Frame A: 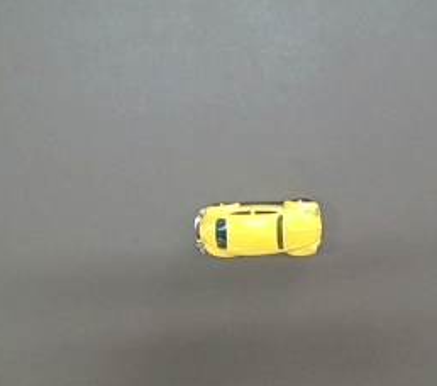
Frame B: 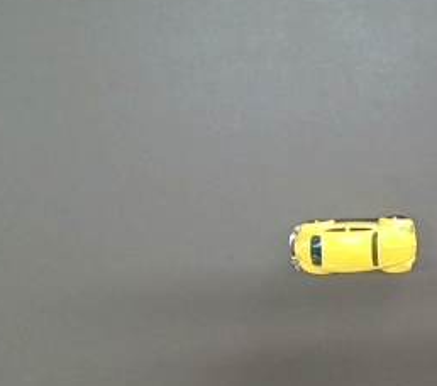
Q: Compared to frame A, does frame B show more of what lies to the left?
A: yes
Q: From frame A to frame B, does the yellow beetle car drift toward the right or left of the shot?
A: right
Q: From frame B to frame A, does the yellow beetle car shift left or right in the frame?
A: left
